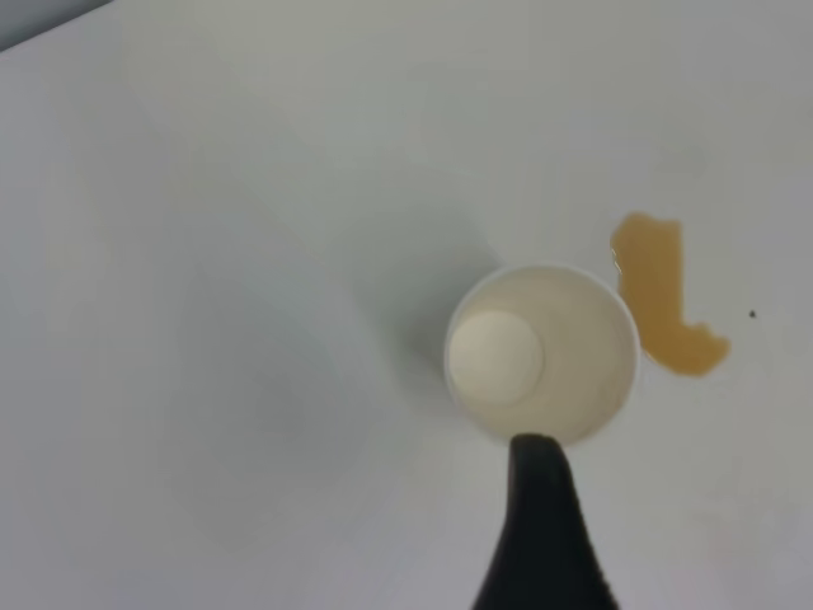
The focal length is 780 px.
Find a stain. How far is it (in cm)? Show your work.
Pixel: (648, 244)
Edges: (631, 214), (699, 376)
Size in pixels = √((699 - 631)² + (376 - 214)²) = 176 px
True size ≈ 11.4 cm
Depth = focal length × true size / size in pixels = 780 × 11.4 / 176 = 50.5 cm
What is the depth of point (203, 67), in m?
0.490
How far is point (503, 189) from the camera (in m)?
0.504
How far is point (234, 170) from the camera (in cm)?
49.1
